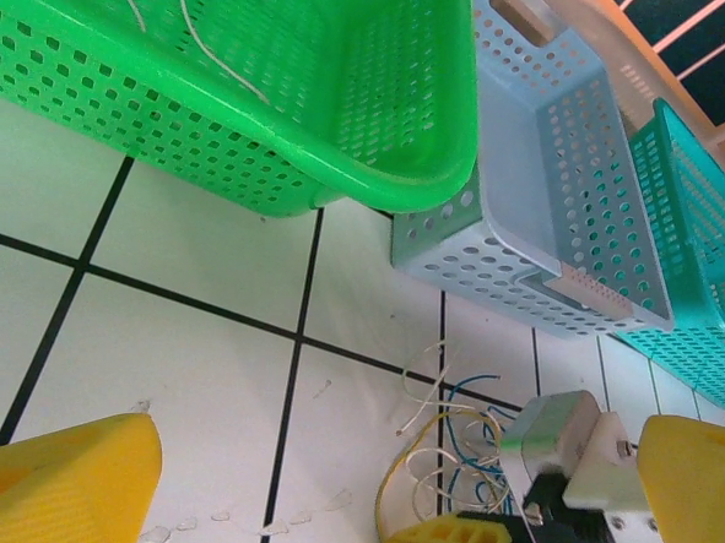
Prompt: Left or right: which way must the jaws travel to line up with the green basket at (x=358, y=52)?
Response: Left

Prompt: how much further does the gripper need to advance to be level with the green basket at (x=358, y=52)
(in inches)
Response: 11.1 inches

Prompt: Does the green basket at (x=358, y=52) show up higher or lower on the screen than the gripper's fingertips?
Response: Higher

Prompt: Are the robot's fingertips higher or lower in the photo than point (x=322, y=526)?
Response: Higher

